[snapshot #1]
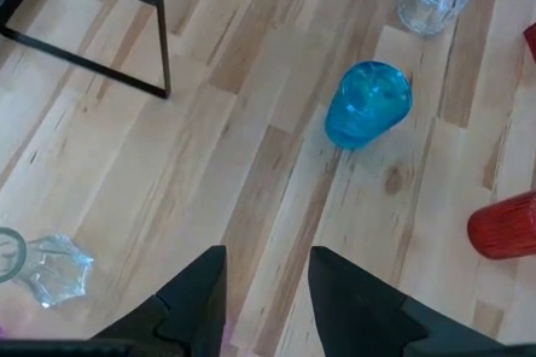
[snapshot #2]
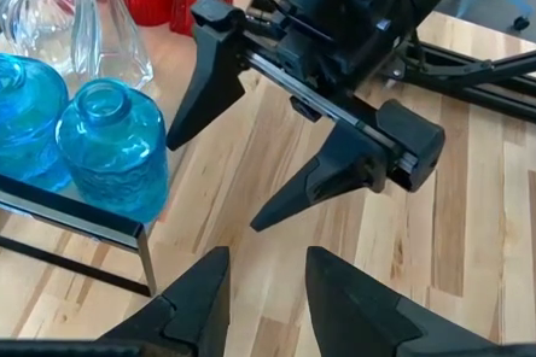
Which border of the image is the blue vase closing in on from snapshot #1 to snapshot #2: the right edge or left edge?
Left edge.
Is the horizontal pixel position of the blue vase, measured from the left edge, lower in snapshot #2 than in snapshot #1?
Yes.
